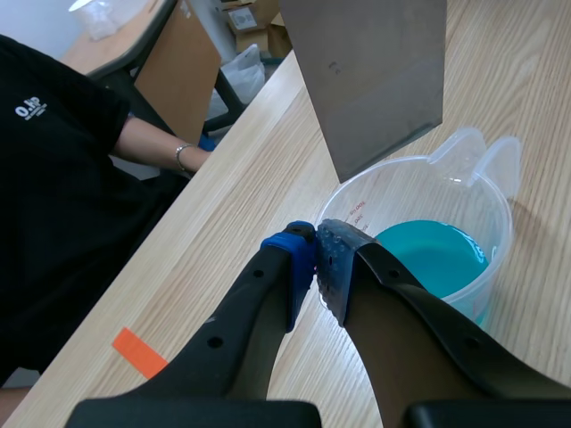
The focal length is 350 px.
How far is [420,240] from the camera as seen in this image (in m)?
0.23

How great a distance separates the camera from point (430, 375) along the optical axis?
0.227 ft

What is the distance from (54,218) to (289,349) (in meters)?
0.43

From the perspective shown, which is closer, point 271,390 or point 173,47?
point 271,390

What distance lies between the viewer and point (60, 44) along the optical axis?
56.27 inches

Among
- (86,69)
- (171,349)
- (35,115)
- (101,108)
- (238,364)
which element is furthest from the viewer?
(86,69)

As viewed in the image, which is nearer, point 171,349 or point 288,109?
point 171,349

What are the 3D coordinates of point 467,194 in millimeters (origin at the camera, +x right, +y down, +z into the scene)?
(97, -14, 189)

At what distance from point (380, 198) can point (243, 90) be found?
174.8 cm

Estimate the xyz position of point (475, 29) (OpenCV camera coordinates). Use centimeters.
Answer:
(20.1, -20.6, 37.2)

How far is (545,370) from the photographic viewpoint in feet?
0.60

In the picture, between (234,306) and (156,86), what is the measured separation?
3.832ft

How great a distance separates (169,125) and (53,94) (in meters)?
0.54

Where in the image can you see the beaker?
(451, 220)

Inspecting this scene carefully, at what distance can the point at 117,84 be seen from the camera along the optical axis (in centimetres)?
98.2

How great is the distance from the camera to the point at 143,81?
1028mm

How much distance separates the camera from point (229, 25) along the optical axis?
2.00 metres

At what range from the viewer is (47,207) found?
49.8 centimetres
